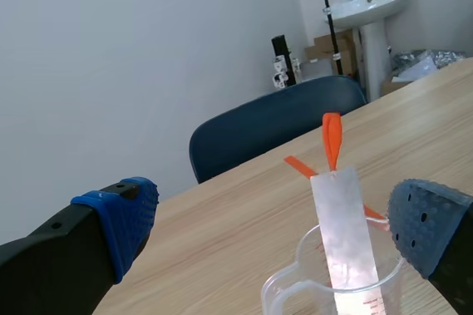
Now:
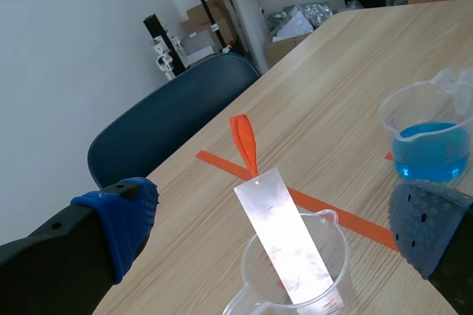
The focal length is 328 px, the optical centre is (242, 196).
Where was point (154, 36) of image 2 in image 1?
[277, 55]
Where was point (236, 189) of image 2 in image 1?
[312, 178]
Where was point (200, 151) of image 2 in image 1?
[289, 156]
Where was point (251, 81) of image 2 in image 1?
[358, 105]
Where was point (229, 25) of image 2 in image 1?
[351, 58]
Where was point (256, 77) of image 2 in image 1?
[363, 103]
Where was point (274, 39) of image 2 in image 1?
[394, 79]
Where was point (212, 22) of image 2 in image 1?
[335, 51]
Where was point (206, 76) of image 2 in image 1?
[315, 92]
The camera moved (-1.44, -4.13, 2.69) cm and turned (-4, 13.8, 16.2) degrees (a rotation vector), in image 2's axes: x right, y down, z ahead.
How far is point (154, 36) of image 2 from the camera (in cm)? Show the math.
Match in image 1: (277, 55)
Lens distortion: small
Without the rotation = (277, 55) rotated by (4, -13.8, -16.2) degrees = (152, 31)
Disparity in y = 31 - 36 = -5 px, too small to triangulate
Estimated depth: about 174.7 cm
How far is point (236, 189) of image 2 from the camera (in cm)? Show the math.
Match in image 1: (312, 178)
Lens distortion: small
Without the rotation = (312, 178) rotated by (4, -13.8, -16.2) degrees = (222, 148)
Disparity in y = 148 - 189 = -41 px
Pixels from centre = 148 - 196 = -48 px
Depth = (focal length * move down - pixels from centre * move ahead) / disparity = (328 * (-4.13) - (-48) * 2.69) / (-41) = (-1354.64 - (-129.12)) / (-41) = -1225.52 / (-41) = 29.9 cm
